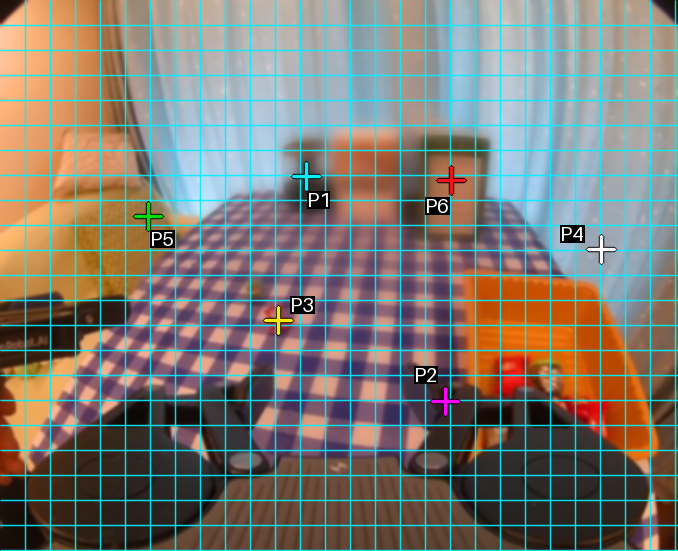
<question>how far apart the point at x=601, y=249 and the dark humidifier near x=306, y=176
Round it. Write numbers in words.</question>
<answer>Eighty-six centimetres.</answer>
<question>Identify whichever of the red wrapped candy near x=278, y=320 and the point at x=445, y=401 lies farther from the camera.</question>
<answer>The red wrapped candy near x=278, y=320.</answer>
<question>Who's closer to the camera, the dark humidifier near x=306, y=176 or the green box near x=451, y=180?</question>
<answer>The green box.</answer>
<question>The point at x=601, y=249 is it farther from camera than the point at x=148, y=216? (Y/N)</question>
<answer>N.</answer>
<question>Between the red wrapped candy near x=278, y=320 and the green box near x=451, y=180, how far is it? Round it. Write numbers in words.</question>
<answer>Thirty-eight centimetres.</answer>
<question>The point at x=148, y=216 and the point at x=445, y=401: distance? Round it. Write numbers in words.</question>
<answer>One hundred forty-four centimetres.</answer>
